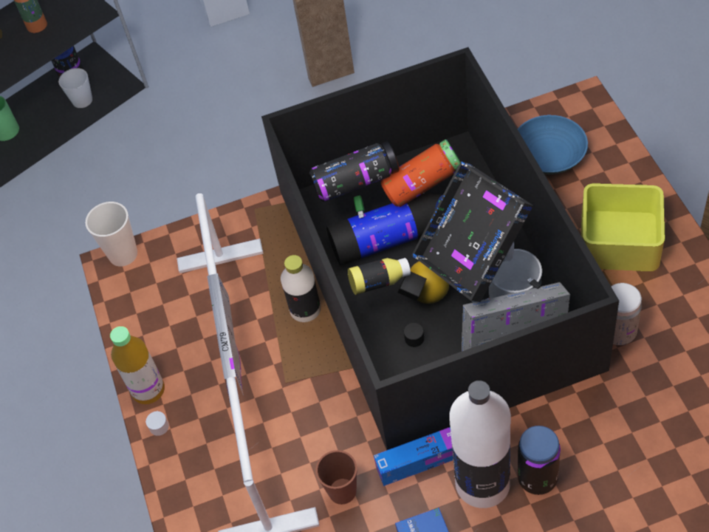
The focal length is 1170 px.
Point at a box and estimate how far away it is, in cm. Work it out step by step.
Pixel: (511, 313)
Endpoints: (462, 328), (565, 290)
Span in pixels = sqrt((565 - 462)^2 + (328 - 290)^2) = 110 px
True span: about 18.4 cm
Distance from the camera = focal length * true span / span in pixels = 1170 * 18.4 / 110 = 195.7 cm
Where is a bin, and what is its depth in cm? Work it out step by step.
Pixel: (624, 225)
Endpoints: (622, 185), (622, 270)
Span in pixels = 270 - 185 = 85 px
True span: about 15.5 cm
Distance from the camera = focal length * true span / span in pixels = 1170 * 15.5 / 85 = 213.4 cm
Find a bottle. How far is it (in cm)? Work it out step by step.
Pixel: (381, 228)
Endpoints: (381, 207), (395, 245)
Span in pixels = sqrt((395 - 381)^2 + (245 - 207)^2) = 40 px
True span: about 7.4 cm
Distance from the camera = focal length * true span / span in pixels = 1170 * 7.4 / 40 = 216.4 cm
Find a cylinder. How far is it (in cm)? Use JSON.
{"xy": [413, 335], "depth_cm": 202.1}
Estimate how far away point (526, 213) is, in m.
1.83
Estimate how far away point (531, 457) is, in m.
1.76
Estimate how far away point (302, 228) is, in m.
2.06
